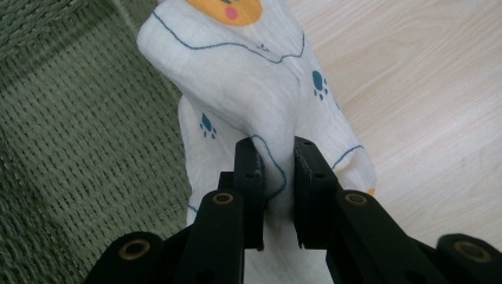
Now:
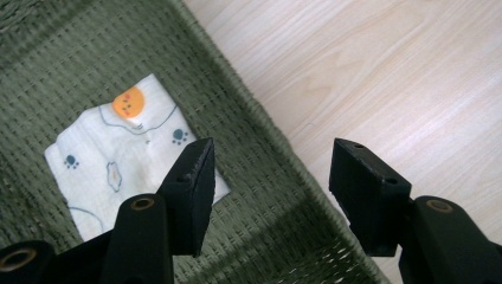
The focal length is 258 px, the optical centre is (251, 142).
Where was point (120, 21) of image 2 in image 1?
[120, 43]
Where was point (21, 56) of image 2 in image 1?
[35, 67]
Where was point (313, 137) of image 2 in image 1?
hidden
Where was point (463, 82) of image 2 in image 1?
[429, 122]
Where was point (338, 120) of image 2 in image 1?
hidden
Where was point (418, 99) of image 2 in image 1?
[385, 135]
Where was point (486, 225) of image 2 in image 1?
hidden
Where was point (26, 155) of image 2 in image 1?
[35, 154]
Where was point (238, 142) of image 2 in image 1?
hidden
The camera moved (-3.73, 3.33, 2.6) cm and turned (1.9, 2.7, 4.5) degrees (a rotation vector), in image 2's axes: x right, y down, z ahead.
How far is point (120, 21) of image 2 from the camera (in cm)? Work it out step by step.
Same point in image 1: (120, 43)
Lens distortion: small
Corrected for the turn = (120, 43) rotated by (-1.9, -2.7, -4.5) degrees = (99, 61)
Disparity in y = 61 − 21 = 40 px
Pixels from centre = 61 − 142 = -81 px
Depth = (focal length × move down − pixels from centre × move ahead) ÷ disparity = (258 × 3.33 − (-81) × 2.6) ÷ 40 = (859.14 − (-210.6)) ÷ 40 = 1069.74 ÷ 40 = 26.7 cm
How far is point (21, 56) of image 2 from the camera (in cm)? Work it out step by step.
Same point in image 1: (35, 67)
Lens distortion: small
Corrected for the turn = (35, 67) rotated by (-1.9, -2.7, -4.5) degrees = (10, 91)
Disparity in y = 91 − 56 = 35 px
Pixels from centre = 91 − 142 = -51 px
Depth = (focal length × move down − pixels from centre × move ahead) ÷ disparity = (258 × 3.33 − (-51) × 2.6) ÷ 35 = (859.14 − (-132.6)) ÷ 35 = 991.74 ÷ 35 = 28.3 cm
